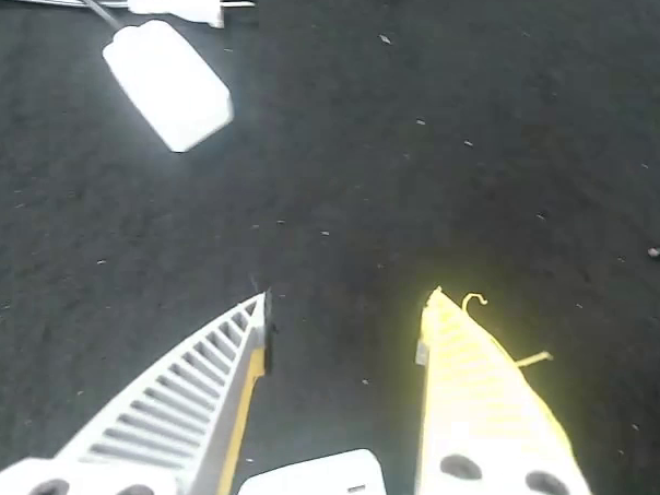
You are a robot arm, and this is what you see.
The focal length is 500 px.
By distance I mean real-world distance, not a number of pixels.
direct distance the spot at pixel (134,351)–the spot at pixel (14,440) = 5.1 centimeters
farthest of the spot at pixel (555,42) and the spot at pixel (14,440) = The spot at pixel (555,42)
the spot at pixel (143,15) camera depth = 22.8 centimeters
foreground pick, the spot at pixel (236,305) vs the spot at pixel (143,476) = The spot at pixel (143,476)
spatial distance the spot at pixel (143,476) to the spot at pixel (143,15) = 22.0 centimeters
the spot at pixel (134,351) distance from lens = 19.0 centimeters
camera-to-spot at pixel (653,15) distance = 25.8 centimeters
